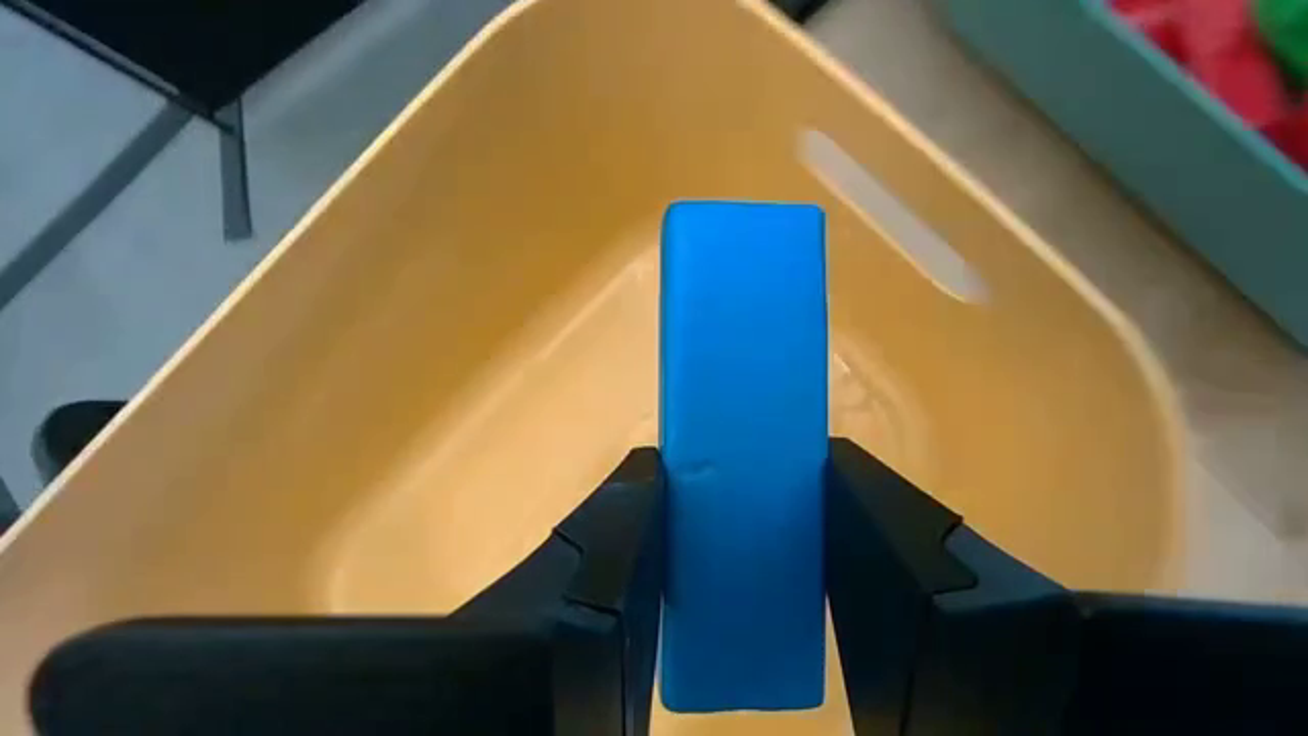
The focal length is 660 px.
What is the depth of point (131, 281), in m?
1.233
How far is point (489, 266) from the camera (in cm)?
21.0
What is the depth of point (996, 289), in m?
0.151
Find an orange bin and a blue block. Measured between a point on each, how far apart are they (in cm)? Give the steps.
Orange bin: at (405, 397), depth ≈ 23.4 cm
Blue block: at (742, 299), depth ≈ 9.5 cm
Gap across the image ≈ 10.4 cm
Depth gap = 23.4 − 9.5 = 13.9 cm
Straight-line distance = √(gap across the image² + depth gap²) = √(10.4² + 13.9²) = 17.4 cm
